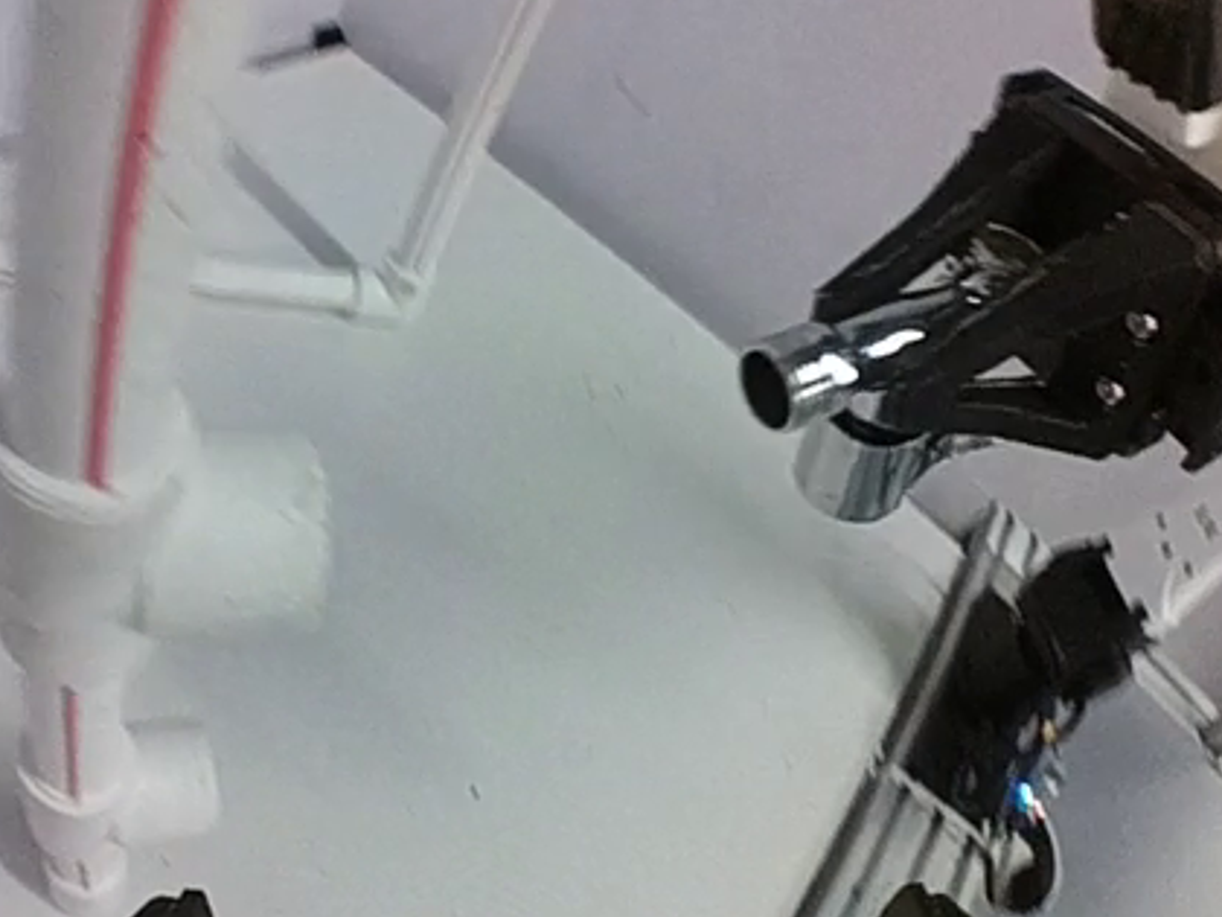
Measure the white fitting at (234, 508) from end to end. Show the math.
Real size ≈ 3.2 cm
Endpoints: (234, 438), (234, 627)
Size in the image = 627 - 438 = 189 px
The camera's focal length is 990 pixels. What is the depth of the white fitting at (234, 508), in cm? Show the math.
Depth = focal length · real size / size in the image = 990 · 3.2 / 189 = 16.8 cm
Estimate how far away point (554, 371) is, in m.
0.69
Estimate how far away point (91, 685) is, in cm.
18.5
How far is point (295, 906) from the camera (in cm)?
39.7
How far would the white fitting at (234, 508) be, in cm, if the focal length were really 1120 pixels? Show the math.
Depth = focal length · real size / size in the image = 1120 · 3.2 / 189 = 19.0 cm
